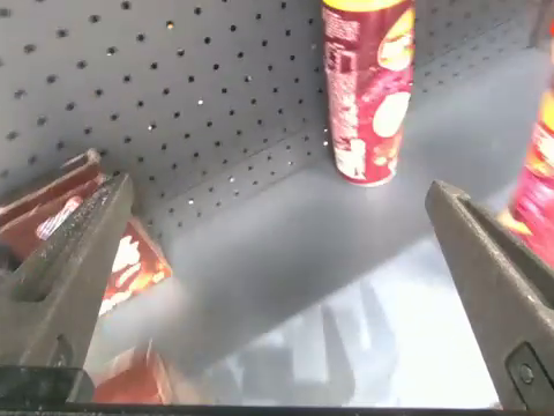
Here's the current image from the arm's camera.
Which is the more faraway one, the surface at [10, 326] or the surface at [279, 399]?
surface at [279, 399]
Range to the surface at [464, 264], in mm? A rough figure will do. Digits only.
101
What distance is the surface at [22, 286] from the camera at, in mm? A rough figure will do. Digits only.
72
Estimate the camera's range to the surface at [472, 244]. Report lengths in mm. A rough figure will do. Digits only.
97
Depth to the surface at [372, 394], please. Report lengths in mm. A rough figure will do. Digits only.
290
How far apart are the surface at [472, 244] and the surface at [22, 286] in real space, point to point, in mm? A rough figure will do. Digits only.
103
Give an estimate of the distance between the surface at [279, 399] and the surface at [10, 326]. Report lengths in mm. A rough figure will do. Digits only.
268
